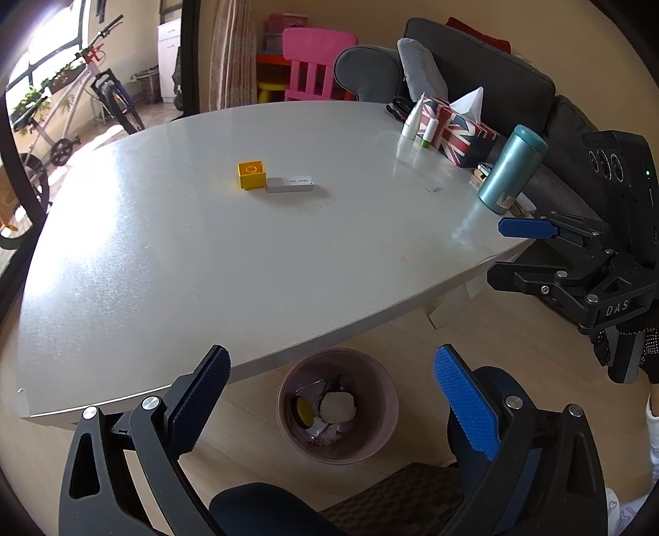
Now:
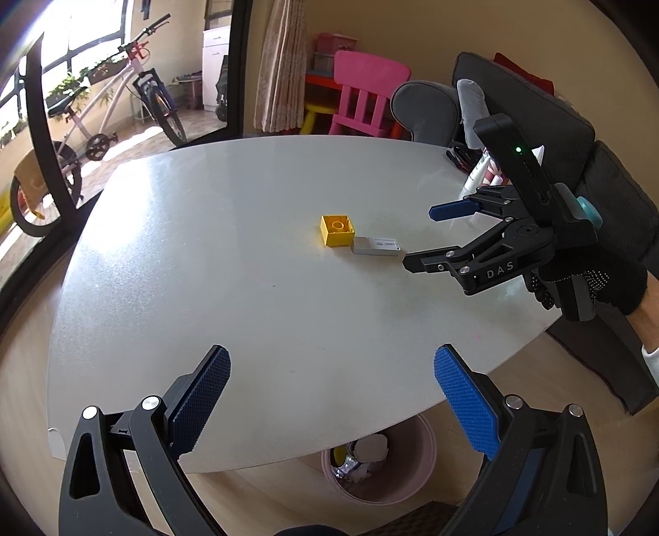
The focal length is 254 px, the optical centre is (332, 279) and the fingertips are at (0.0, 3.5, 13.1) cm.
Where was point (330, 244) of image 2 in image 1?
[246, 187]
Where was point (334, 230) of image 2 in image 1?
[246, 173]
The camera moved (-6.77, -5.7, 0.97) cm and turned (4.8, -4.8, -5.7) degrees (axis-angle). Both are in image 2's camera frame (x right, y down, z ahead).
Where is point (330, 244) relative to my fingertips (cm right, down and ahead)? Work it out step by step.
Match in image 1: (246, 187)
Lens distortion: too large to triangulate
Estimated depth ~ 28.7 cm
Right of the camera = (x - centre x) * depth / focal length = (330 - 332) * 28.7 / 254 = -0.2 cm
Down from the camera = (y - centre y) * depth / focal length = (244 - 279) * 28.7 / 254 = -4.0 cm
Offset = (right, down, depth) - fingertips = (-0.2, -4.0, 28.7) - (0.0, 3.5, 13.1) = (-0.2, -7.5, 15.6) cm
Is that point where the fingertips would close? no
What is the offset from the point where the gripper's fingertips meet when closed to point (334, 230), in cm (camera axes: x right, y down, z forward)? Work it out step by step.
Match in image 1: (246, 173)
Lens distortion: too large to triangulate
Estimated depth ~ 28.3 cm
Right of the camera = (x - centre x) * depth / focal length = (334 - 332) * 28.3 / 254 = 0.2 cm
Down from the camera = (y - centre y) * depth / focal length = (230 - 279) * 28.3 / 254 = -5.5 cm
Offset = (right, down, depth) - fingertips = (0.2, -5.5, 28.3) - (0.0, 3.5, 13.1) = (0.2, -9.0, 15.2) cm
Is that point where the fingertips would close? no
